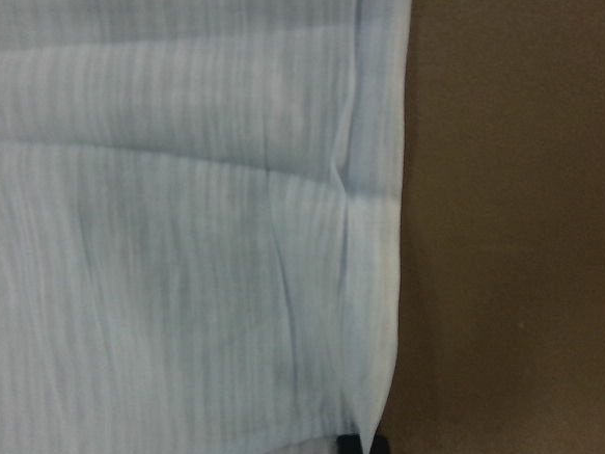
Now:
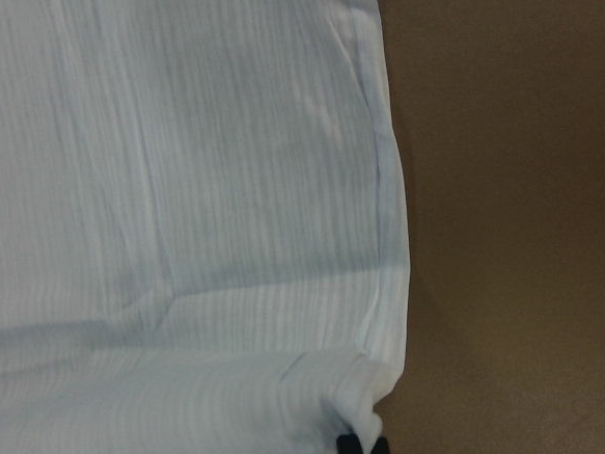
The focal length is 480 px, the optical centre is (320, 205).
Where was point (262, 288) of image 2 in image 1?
[143, 48]
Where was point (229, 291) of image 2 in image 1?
[84, 50]
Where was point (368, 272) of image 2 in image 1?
[335, 32]
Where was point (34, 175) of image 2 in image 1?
out of view
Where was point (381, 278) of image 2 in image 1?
[355, 44]
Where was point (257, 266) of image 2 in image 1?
[139, 6]
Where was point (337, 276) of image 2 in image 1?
[280, 36]
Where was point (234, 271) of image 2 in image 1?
[94, 13]
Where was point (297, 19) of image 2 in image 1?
out of view
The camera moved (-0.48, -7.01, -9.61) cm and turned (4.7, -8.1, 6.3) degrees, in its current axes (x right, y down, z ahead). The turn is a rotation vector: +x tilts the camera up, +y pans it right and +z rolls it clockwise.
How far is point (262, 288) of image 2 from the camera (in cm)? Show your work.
Same point in image 1: (143, 48)
Lens distortion: small
Corrected for the turn = (143, 48) rotated by (-4.7, 8.1, -6.3) degrees = (207, 111)
Parallax in y = 111 − 288 = -177 px
Pixels from centre = 111 − 205 = -94 px
Depth = (focal length × move down − pixels from centre × move ahead) ÷ parallax = (480 × (-7.01) − (-94) × (-9.61)) ÷ (-177) = (-3364.8 − 903.34) ÷ (-177) = -4268.14 ÷ (-177) = 24.1 cm
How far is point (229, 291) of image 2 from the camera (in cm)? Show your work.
Same point in image 1: (84, 50)
Lens distortion: small
Corrected for the turn = (84, 50) rotated by (-4.7, 8.1, -6.3) degrees = (155, 121)
Parallax in y = 121 − 291 = -170 px
Pixels from centre = 121 − 205 = -84 px
Depth = (focal length × move down − pixels from centre × move ahead) ÷ parallax = (480 × (-7.01) − (-84) × (-9.61)) ÷ (-170) = (-3364.8 − 807.24) ÷ (-170) = -4172.04 ÷ (-170) = 24.5 cm
